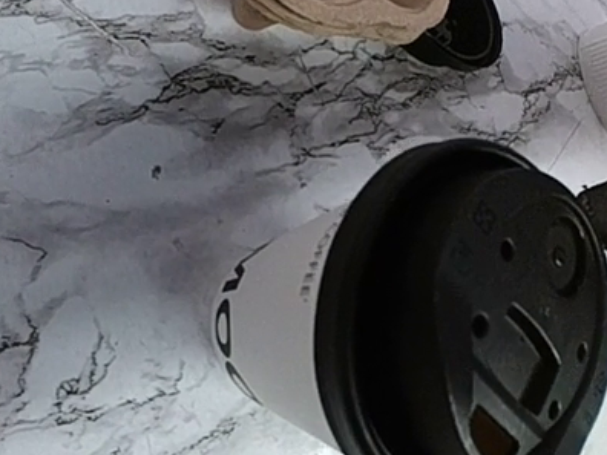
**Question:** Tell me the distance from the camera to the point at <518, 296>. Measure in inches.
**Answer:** approximately 3.8 inches

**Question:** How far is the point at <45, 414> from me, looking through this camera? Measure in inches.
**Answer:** approximately 6.1 inches

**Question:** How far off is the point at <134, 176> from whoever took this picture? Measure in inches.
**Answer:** approximately 7.2 inches

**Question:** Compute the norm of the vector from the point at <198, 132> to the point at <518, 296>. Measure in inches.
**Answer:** approximately 5.6 inches

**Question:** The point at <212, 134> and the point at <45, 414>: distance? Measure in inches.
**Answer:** approximately 4.8 inches

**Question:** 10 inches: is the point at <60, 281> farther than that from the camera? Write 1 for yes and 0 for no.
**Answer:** 0

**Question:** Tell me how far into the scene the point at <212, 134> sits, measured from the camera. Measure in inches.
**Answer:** approximately 8.0 inches

